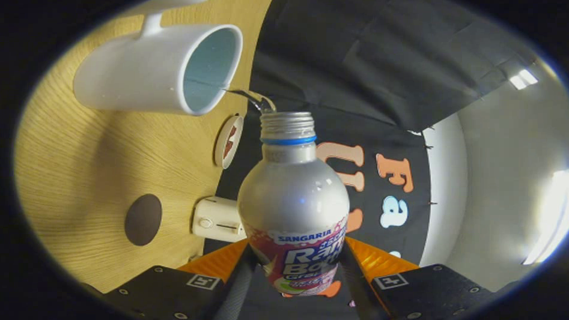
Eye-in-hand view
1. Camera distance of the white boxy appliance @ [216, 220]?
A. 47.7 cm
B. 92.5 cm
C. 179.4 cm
A
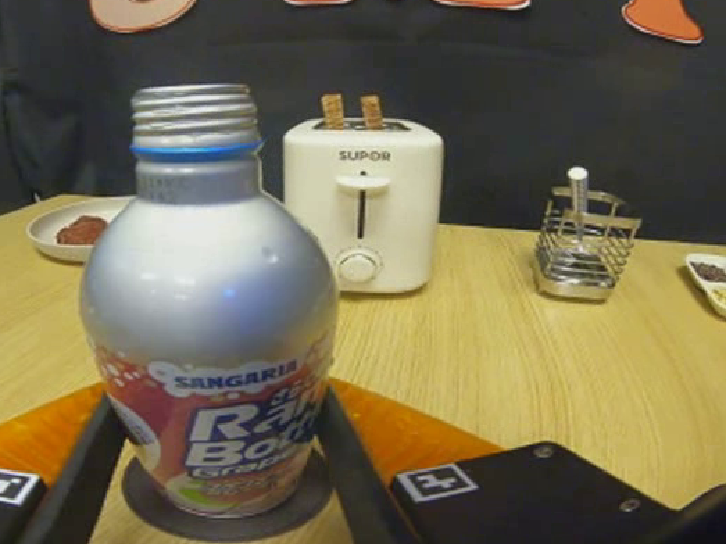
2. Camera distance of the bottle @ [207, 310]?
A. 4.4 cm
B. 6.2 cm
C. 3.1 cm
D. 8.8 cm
D
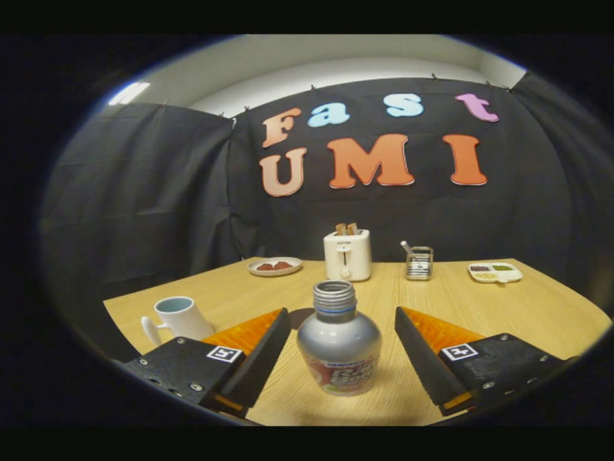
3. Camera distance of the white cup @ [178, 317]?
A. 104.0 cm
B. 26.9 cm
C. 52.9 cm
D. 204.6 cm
B
